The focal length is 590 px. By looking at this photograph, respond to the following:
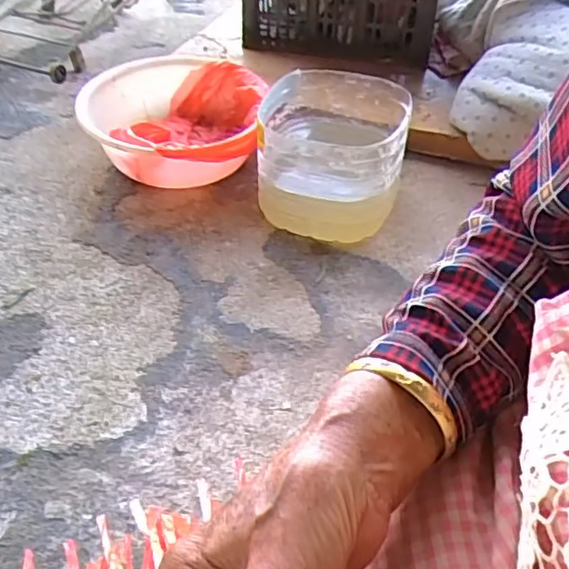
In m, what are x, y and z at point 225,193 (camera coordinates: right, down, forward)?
(-0.112, -0.171, 1.108)

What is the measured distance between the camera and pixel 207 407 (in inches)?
31.54

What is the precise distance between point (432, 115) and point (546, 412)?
1.097 m

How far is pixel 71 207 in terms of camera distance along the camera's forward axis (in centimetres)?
108.9

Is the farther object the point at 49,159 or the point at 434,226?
the point at 49,159

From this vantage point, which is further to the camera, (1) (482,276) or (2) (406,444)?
(1) (482,276)

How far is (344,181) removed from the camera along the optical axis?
93.5 centimetres

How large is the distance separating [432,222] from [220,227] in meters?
0.390

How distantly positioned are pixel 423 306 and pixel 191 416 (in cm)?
55.4

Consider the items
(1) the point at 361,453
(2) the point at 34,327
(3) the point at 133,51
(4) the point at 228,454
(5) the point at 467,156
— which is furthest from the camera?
(3) the point at 133,51

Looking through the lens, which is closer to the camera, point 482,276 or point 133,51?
point 482,276

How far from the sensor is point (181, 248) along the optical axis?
3.290 feet

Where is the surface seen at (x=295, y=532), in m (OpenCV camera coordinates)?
(0.004, 0.090, 0.213)

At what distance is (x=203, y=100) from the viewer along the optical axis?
1.265 m

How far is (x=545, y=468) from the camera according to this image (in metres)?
0.196

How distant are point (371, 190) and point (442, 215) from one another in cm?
20.3

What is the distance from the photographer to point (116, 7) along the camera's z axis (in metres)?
1.657

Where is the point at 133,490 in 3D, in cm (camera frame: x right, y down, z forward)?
(-18.4, 25.0, 71.4)

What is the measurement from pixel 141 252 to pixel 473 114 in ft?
2.185

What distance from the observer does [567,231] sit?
30.3cm

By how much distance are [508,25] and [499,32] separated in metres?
0.029

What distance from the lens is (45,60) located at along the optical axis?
4.955 feet

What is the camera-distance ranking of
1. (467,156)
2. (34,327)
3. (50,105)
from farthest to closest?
(50,105) > (467,156) > (34,327)
